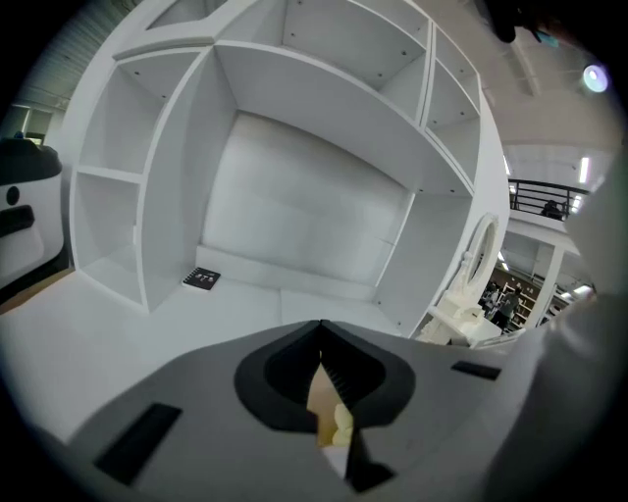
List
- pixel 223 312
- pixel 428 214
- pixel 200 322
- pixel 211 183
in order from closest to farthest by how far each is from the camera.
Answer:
pixel 200 322 → pixel 223 312 → pixel 211 183 → pixel 428 214

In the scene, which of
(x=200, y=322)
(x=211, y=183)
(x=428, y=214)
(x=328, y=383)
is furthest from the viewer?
(x=428, y=214)

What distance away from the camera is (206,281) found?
1.170ft

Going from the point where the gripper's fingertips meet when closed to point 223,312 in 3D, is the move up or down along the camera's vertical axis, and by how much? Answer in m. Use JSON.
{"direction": "down", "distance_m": 0.094}

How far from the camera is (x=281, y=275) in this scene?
1.575 feet

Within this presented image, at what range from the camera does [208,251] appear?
0.398 meters

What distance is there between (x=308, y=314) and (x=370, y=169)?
20.67 inches

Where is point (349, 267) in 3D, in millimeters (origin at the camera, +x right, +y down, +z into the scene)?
(132, 70, 566)

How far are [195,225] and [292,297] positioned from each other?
0.358m

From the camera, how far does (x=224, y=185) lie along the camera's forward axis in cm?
38.5

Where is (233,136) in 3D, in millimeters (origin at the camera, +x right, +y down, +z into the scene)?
(-249, -339, 346)

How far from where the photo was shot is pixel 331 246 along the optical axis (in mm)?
524

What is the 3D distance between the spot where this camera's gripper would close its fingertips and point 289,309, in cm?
31.2

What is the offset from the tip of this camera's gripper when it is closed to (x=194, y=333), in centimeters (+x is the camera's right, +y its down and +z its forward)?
(-23.9, 10.9, 10.3)

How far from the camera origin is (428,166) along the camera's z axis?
305mm

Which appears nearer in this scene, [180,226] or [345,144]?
[180,226]

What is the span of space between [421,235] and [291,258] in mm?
468

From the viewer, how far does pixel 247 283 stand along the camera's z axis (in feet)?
1.470

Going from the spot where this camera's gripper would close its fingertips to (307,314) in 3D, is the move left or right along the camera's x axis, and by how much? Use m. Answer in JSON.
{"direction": "left", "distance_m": 0.031}

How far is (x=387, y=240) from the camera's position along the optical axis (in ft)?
1.908

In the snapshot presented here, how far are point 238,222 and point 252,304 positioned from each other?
0.250 m

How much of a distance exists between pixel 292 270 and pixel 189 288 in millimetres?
310

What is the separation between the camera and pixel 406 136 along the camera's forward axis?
24.2 cm

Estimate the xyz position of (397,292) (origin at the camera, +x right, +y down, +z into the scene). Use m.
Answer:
(0.306, 0.162, 0.501)

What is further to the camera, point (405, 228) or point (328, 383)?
point (405, 228)

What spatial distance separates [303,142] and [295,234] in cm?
29.6

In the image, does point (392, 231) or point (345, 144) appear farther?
point (392, 231)
